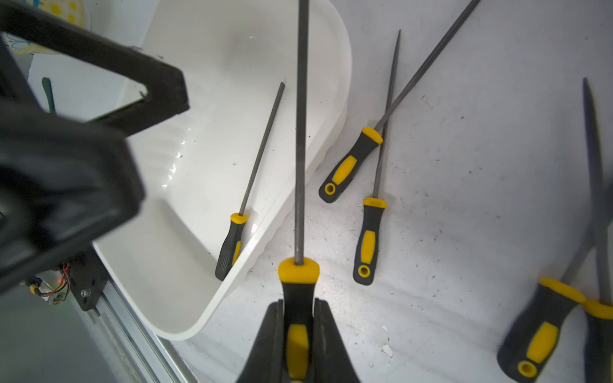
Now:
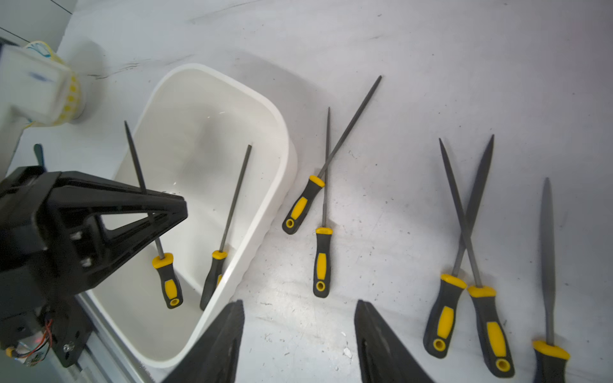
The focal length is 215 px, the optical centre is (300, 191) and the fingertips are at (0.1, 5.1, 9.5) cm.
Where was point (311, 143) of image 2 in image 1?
[367, 83]
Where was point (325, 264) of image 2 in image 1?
[373, 245]
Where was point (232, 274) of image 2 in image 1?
[258, 244]
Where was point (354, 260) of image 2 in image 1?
[411, 244]
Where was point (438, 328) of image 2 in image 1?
[529, 348]
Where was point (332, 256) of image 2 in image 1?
[381, 236]
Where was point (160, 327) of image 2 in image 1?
[174, 293]
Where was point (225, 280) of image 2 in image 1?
[248, 250]
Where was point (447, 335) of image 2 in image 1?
[542, 359]
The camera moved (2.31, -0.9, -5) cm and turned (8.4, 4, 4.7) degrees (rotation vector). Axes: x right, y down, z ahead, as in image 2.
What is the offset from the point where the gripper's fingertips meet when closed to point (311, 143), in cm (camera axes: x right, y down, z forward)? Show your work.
In image 1: (367, 83)
Lens distortion: small
With the camera's turn undone = (367, 83) rotated by (-8.4, -4, -4.7) degrees = (340, 117)
Shift in x = 340 - 311 = 29 px
Pixels from centre = 340 - 300 = 40 px
Depth = (focal length · move right - pixels from centre · move ahead) / shift = (215 · 2.31 - 40 · (-5)) / 29 = (496.65 - (-200)) / 29 = 696.65 / 29 = 24.0 cm
Right of the camera ≈ 1.3 cm
Down from the camera ≈ -5.0 cm
From the fingertips = (right, down, depth) - fingertips = (1.3, -5.0, 24.0) - (0.1, 5.1, 9.5) = (1.2, -10.1, 14.5) cm
Between the fingers? no
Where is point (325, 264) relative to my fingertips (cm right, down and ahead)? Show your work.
In image 1: (373, 245)
Lens distortion: small
With the camera's turn undone = (373, 245) rotated by (-8.4, -4, -4.7) degrees = (365, 273)
Shift in x = 365 - 325 = 40 px
Pixels from centre = 365 - 300 = 65 px
Depth = (focal length · move right - pixels from centre · move ahead) / shift = (215 · 2.31 - 65 · (-5)) / 40 = (496.65 - (-325)) / 40 = 821.65 / 40 = 20.5 cm
Right of the camera ≈ 2.4 cm
Down from the camera ≈ 6.5 cm
From the fingertips = (right, down, depth) - fingertips = (2.4, 6.5, 20.5) - (0.1, 5.1, 9.5) = (2.3, 1.4, 11.0) cm
Between the fingers? no
